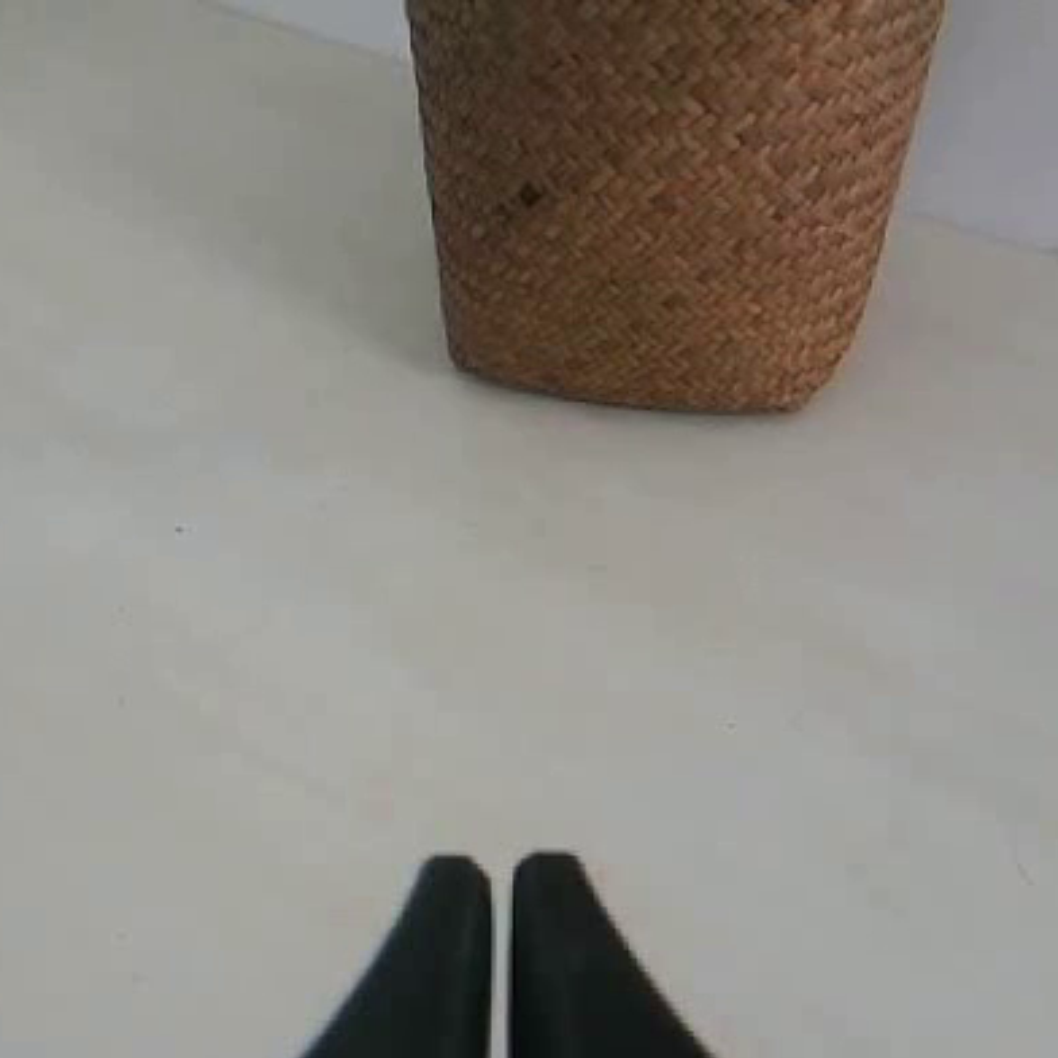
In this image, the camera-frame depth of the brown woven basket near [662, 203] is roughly 502 millimetres.
